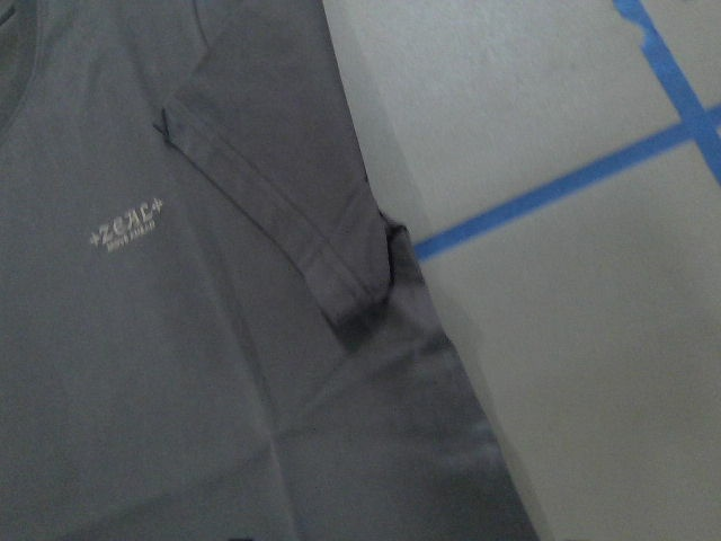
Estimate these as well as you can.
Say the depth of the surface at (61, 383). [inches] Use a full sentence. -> The distance between the lens and the surface at (61, 383) is 12.3 inches.
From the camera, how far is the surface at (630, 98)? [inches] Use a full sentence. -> From the lens, the surface at (630, 98) is about 9.5 inches away.
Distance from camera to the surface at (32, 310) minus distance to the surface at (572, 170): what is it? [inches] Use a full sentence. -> The distance from the camera to the surface at (32, 310) minus the distance to the surface at (572, 170) comes out to 3.1 inches.
